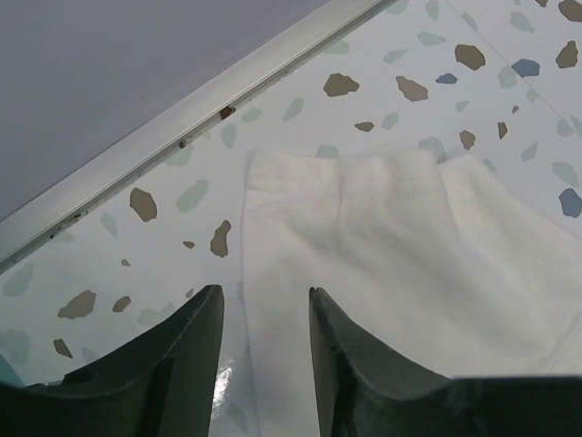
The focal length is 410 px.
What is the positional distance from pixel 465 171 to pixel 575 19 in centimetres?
12.0

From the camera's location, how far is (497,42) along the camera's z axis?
0.238 metres

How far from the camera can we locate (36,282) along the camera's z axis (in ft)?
0.683

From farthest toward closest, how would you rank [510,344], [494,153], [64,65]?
[494,153] → [510,344] → [64,65]

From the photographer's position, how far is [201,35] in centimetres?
20.6

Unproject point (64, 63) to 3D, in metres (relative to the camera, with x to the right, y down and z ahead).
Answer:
(-0.095, -0.065, 0.169)

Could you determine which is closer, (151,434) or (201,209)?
(151,434)

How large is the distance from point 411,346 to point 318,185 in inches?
3.71

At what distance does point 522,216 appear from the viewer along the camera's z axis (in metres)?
0.213

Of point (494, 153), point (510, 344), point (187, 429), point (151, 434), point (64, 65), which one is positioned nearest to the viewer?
point (151, 434)

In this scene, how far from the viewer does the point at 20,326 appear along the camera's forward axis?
203 millimetres

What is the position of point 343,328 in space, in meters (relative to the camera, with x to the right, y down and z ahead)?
(0.013, 0.027, 0.101)

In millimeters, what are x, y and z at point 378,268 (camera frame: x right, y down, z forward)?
(45, 26, 207)

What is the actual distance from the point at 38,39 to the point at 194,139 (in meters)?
0.089

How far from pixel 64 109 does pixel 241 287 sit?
0.120 meters

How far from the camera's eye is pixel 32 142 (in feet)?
0.639

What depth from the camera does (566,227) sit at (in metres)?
0.211

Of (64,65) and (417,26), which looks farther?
(417,26)

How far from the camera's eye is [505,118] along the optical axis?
0.227m

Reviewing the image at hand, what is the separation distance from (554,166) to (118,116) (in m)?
0.238

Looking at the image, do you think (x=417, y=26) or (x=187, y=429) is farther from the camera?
(x=417, y=26)

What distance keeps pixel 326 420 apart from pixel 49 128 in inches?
7.31

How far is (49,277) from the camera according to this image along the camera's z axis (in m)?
0.209
